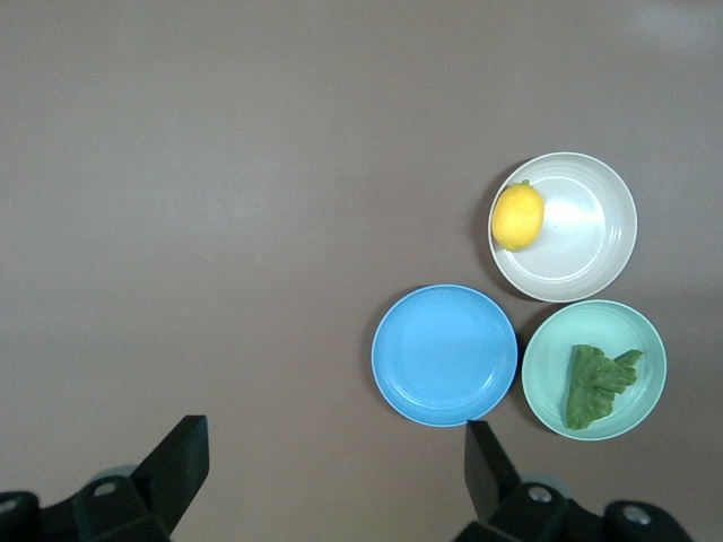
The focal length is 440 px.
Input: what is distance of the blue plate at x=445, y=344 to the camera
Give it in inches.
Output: About 24.1 in.
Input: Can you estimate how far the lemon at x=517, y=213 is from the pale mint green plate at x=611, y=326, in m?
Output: About 0.219 m.
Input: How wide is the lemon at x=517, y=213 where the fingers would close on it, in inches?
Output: About 2.4 in.
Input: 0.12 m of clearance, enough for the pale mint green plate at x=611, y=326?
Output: No.
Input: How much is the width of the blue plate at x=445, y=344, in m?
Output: About 0.197 m.
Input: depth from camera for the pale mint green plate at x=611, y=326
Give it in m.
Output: About 0.601 m.
